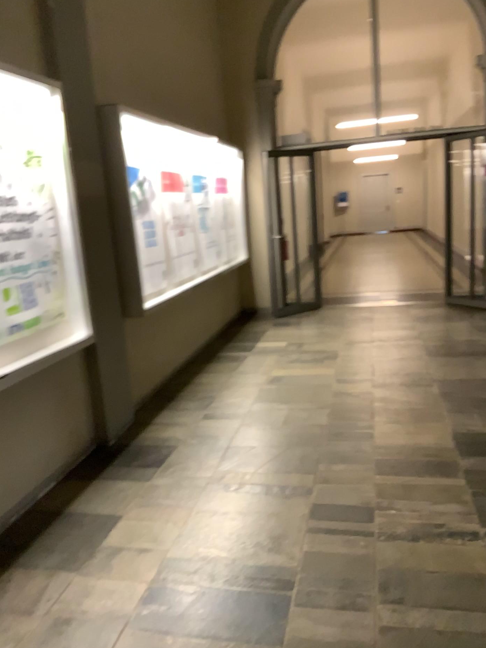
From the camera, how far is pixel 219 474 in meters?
3.20

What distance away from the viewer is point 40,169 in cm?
307

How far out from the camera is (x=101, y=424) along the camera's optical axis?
12.2 ft

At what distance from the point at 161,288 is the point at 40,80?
220cm

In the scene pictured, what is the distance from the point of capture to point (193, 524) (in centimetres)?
270

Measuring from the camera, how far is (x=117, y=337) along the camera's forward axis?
3.89 m

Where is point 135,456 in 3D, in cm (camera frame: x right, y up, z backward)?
(-68, -83, -355)

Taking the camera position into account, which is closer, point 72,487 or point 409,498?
point 409,498

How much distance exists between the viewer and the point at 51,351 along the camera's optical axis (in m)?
2.96

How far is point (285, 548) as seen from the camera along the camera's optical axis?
2.47 m

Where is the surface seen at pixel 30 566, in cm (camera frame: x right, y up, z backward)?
(-93, -106, -247)

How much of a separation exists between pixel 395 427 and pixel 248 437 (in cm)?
96

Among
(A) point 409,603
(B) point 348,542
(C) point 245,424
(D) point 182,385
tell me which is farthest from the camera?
(D) point 182,385

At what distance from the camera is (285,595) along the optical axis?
7.11 feet

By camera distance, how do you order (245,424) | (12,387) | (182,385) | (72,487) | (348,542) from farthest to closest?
(182,385), (245,424), (72,487), (12,387), (348,542)

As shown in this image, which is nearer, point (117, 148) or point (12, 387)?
point (12, 387)

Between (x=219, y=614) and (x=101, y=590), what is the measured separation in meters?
0.51

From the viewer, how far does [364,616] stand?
203cm

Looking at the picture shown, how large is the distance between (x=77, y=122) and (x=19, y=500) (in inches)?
85.5

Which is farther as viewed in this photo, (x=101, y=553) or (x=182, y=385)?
(x=182, y=385)

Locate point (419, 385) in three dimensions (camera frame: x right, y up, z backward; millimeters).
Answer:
(1385, -480, -4430)

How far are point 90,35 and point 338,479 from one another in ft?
11.0

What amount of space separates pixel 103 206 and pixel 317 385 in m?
2.19
